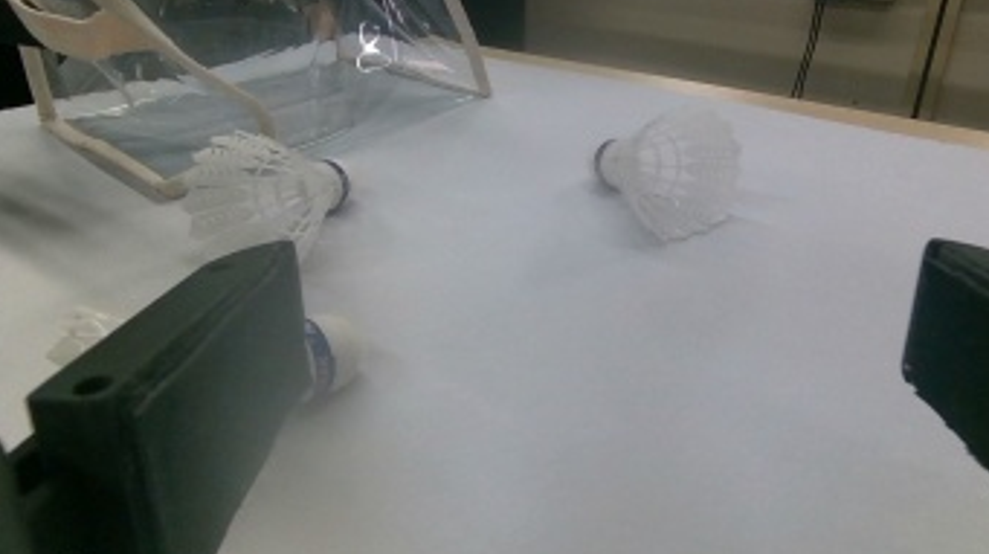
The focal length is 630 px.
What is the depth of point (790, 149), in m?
0.387
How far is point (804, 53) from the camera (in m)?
1.497
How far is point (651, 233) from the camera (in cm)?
29.9
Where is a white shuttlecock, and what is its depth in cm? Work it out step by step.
Position in the image: (668, 166)
Edge pixels: (628, 199), (738, 147)
Size in the image = √((738 − 628)² + (199 − 147)²) = 122 px
Actual size ≈ 6.0 cm
Distance from the camera = focal length × actual size / size in the image = 630 × 6.0 / 122 = 31.0 cm
